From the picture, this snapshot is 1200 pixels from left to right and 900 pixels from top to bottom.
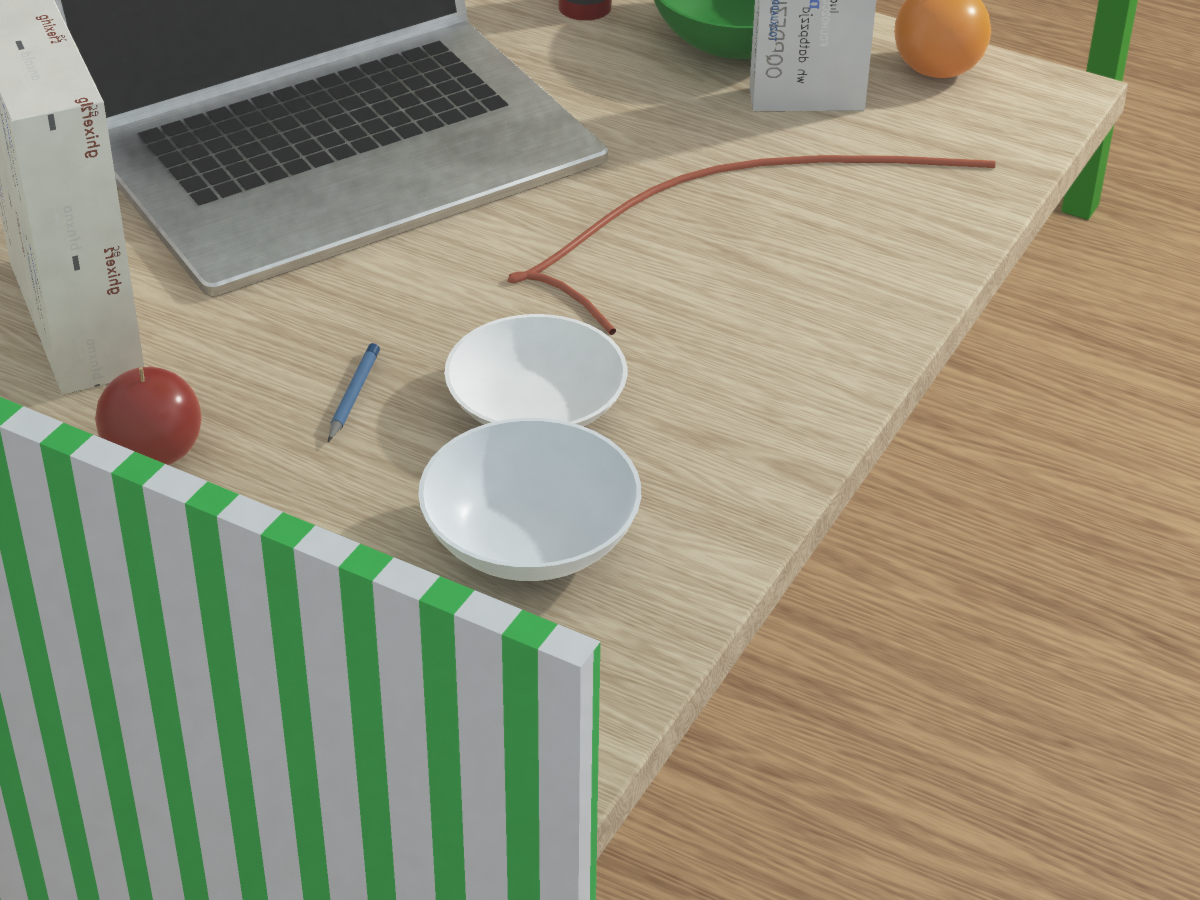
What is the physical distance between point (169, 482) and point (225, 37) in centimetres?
65.7

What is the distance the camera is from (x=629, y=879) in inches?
88.79

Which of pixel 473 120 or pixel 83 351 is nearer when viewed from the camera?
pixel 83 351

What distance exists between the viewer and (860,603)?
255.0cm

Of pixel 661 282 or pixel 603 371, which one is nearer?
pixel 603 371

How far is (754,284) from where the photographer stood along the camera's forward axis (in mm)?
1626

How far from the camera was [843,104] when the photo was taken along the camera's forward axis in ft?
5.886

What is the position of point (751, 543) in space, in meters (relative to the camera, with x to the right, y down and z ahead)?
(0.095, 0.058, 1.424)

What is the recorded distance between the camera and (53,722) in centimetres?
140.4

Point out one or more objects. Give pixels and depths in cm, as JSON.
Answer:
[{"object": "pen", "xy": [353, 389], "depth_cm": 151.9}, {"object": "box", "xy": [62, 201], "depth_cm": 143.1}]

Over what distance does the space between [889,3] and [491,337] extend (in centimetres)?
215.9

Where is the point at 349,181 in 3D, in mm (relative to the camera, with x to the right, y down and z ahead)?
(-186, -200, 1696)

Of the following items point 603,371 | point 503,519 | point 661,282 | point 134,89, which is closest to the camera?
point 503,519

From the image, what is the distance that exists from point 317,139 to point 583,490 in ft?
1.461

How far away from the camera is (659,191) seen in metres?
1.709

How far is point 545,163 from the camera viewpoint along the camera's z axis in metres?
1.717

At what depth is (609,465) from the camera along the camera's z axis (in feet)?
4.700

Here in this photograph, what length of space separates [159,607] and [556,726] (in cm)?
25.8
